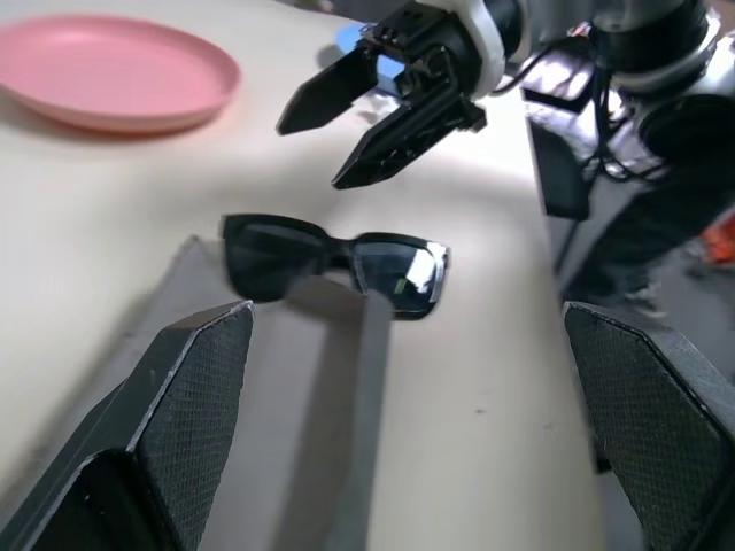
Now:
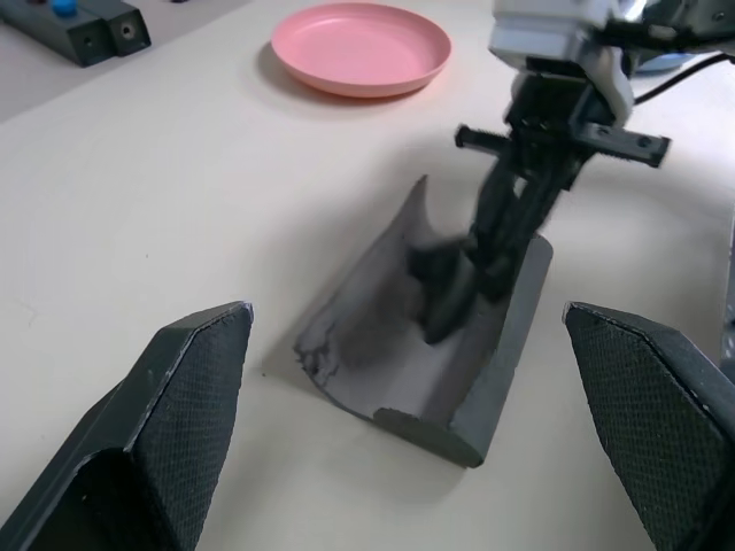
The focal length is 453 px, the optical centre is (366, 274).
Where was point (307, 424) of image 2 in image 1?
out of view
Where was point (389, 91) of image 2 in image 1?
[170, 123]
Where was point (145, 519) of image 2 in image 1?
on the gripper
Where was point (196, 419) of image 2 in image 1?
on the gripper
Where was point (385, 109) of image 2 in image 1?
[167, 146]
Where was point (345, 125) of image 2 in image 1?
[113, 169]
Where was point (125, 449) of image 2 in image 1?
on the gripper
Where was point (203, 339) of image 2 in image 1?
on the gripper
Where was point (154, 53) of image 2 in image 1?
out of view
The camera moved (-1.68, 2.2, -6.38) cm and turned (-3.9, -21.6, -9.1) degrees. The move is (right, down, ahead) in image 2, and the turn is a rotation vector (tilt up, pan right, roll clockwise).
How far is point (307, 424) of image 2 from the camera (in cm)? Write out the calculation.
In image 1: out of view, so can't triangulate
Depth ≈ 23.7 cm
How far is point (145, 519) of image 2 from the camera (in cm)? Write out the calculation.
In image 1: it moves with the camera, so can't triangulate
Depth ≈ 6.0 cm
